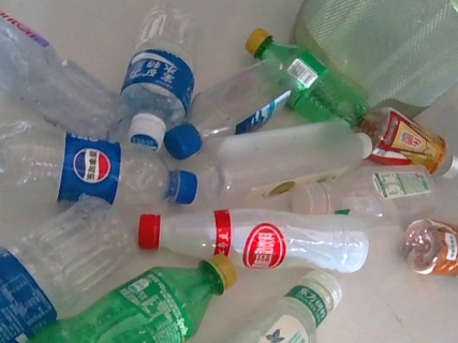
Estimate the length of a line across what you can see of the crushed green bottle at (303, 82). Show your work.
True size ≈ 15.9 cm
Endpoints: (248, 39), (357, 124)
Size in the image = √((357 - 248)² + (124 - 39)²) = 138 px
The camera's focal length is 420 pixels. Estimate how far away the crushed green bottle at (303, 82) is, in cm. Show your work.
Depth = focal length · true size / size in the image = 420 · 15.9 / 138 = 48.4 cm
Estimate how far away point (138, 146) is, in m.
0.352
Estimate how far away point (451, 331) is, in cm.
46.3
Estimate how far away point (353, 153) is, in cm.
44.5
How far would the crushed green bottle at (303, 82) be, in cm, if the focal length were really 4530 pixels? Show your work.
Depth = focal length · true size / size in the image = 4530 · 15.9 / 138 = 521.9 cm
